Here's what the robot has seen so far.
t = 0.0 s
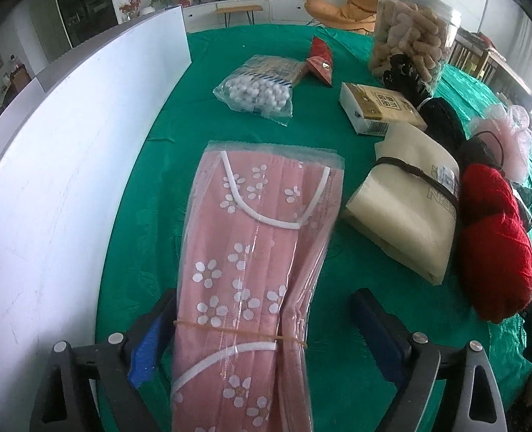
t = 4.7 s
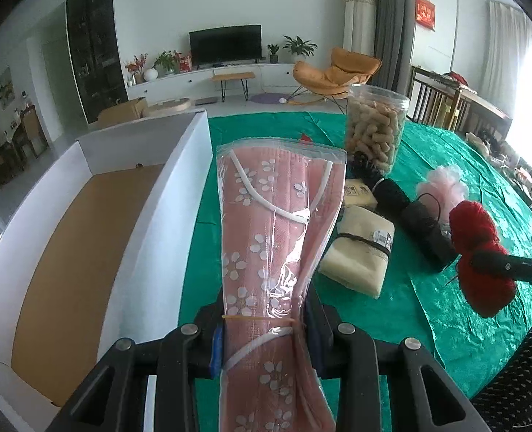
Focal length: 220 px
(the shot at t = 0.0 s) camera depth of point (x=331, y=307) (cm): 11.3
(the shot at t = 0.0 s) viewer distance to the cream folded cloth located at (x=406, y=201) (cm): 11.2
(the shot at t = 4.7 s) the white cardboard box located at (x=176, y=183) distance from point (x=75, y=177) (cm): 33.7
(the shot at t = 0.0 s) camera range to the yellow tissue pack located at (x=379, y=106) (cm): 16.8
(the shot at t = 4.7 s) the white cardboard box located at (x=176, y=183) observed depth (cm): 22.8
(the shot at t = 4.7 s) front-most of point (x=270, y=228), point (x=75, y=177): point (x=270, y=228)
